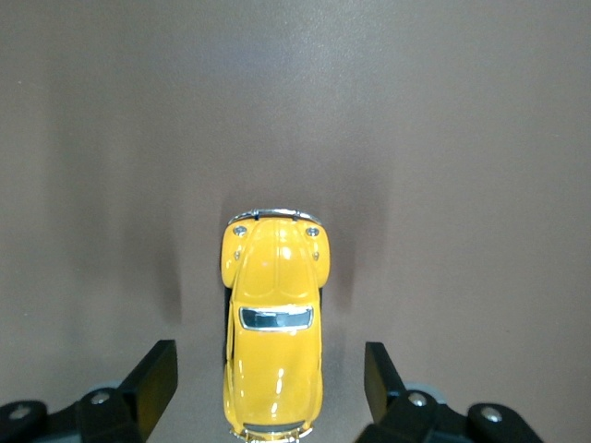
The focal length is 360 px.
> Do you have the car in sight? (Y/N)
Y
